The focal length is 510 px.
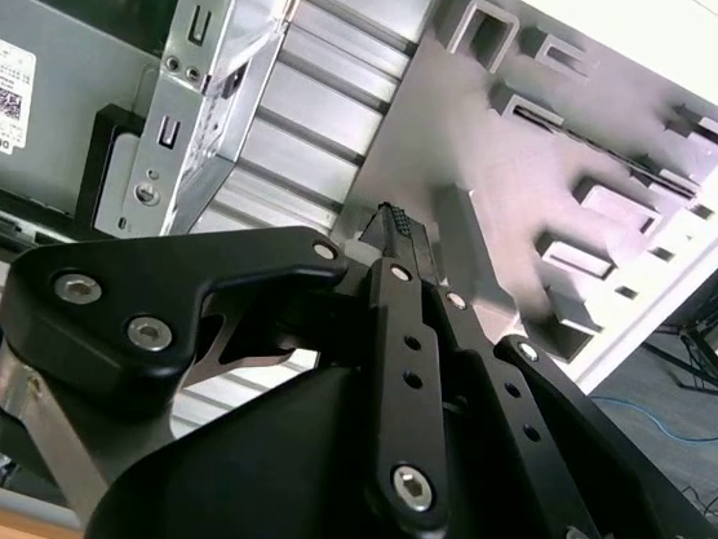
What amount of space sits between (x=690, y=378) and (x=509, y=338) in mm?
1743

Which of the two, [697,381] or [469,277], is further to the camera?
[697,381]

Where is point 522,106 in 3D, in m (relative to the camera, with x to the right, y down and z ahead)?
(0.097, -0.097, 0.304)

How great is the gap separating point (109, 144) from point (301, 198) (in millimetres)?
197

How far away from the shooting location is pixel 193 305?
8.4cm

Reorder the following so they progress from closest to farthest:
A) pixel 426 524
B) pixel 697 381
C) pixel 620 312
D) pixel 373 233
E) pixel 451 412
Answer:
pixel 426 524
pixel 451 412
pixel 373 233
pixel 620 312
pixel 697 381

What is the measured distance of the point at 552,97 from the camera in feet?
1.059

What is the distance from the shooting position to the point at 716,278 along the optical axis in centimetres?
130.2

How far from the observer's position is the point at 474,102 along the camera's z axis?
32.7cm

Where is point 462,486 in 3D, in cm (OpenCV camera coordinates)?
(1.6, 3.3, 7.8)

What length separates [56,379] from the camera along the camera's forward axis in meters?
0.074

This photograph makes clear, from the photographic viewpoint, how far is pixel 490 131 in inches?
13.23

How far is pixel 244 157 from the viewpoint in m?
0.358

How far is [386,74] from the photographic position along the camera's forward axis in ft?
1.071

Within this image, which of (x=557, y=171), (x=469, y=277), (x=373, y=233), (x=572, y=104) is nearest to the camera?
(x=373, y=233)

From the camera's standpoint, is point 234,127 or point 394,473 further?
point 234,127

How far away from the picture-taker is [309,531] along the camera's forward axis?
0.061m

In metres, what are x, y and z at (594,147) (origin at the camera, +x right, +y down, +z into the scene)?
(0.153, -0.079, 0.330)

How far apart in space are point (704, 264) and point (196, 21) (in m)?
0.398

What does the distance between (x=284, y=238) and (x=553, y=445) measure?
0.068 meters

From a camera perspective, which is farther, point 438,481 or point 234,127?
point 234,127

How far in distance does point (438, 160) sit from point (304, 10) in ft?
0.416

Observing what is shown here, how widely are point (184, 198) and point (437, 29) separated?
0.590ft
